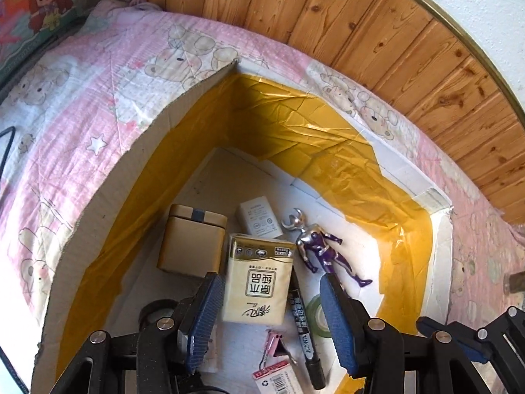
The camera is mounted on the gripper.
How distant is the black marker located at x=305, y=331 from the white cardboard box located at x=117, y=176 (cm)?
19.7 centimeters.
the tissue pack located at x=258, y=281 broader than 10 centimeters
Reply YES or NO.
NO.
Of the tan carton located at x=191, y=242 and the white cardboard box located at x=117, y=176, which sits deeper in the scene?
The tan carton.
Range to the white charger located at x=258, y=219 (cm)?
21.8 centimeters.
